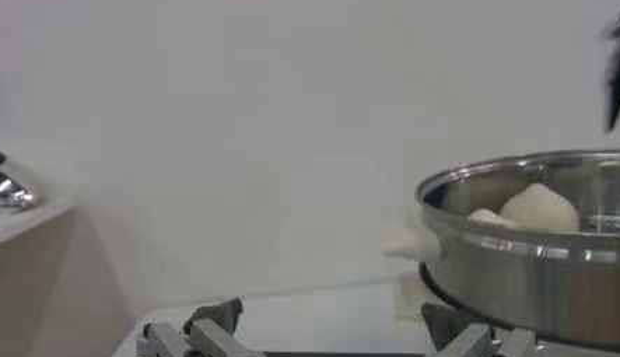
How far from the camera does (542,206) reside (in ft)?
1.455

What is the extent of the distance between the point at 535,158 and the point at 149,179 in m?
0.550

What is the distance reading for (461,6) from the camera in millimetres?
670

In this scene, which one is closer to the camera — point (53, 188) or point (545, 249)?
point (545, 249)

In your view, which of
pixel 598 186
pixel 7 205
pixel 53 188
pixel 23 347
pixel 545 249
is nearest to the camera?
pixel 545 249

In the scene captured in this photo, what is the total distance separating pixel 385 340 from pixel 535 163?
281 mm

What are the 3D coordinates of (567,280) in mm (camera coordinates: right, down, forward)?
(155, 62, 272)

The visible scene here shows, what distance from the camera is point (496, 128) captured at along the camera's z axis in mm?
703

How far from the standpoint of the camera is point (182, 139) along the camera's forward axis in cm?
71.5

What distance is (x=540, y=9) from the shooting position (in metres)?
0.669

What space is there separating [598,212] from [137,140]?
0.625 metres

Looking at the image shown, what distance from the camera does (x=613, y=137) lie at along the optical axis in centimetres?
70.3

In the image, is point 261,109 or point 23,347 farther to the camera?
point 23,347

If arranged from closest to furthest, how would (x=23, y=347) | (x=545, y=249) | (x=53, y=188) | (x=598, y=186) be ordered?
(x=545, y=249)
(x=598, y=186)
(x=53, y=188)
(x=23, y=347)

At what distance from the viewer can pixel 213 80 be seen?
0.697 metres

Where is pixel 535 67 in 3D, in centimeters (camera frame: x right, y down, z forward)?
(33.6, -16.4, 68.5)

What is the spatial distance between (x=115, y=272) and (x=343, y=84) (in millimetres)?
480

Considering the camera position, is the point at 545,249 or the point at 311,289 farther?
the point at 311,289

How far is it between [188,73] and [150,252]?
0.966 feet

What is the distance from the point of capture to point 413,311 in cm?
38.3

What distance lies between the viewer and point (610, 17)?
2.198 ft

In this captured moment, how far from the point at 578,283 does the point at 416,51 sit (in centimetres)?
48.3

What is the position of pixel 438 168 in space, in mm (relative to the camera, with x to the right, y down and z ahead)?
(200, -15, 715)
